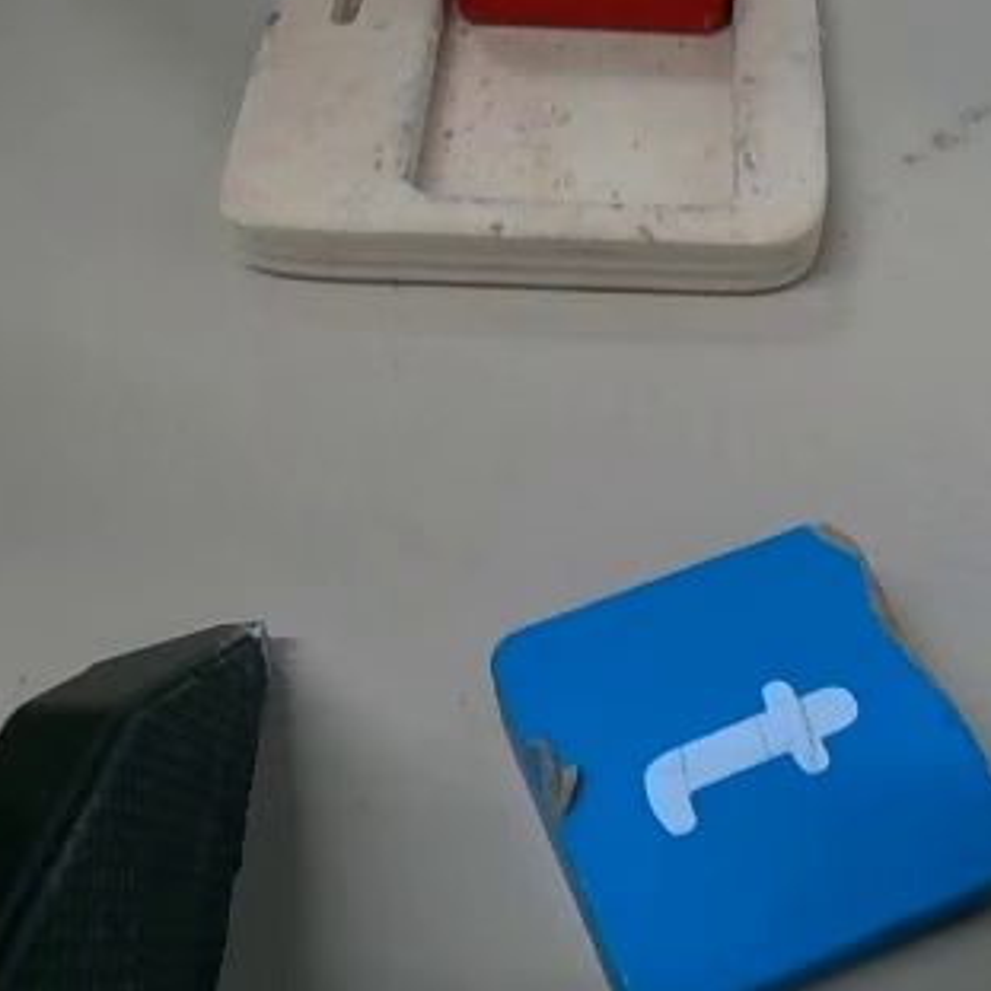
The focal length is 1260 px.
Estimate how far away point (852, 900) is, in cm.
8.7
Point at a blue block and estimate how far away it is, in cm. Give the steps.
Pixel: (769, 798)
Edges: (668, 577), (845, 961)
Apparent size = √((845 − 668)² + (961 − 577)²) = 423 px
Physical size ≈ 3.2 cm
Distance from the camera = focal length × physical size / apparent size = 1260 × 3.2 / 423 = 9.5 cm
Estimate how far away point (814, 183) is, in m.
0.123
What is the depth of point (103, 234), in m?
0.124
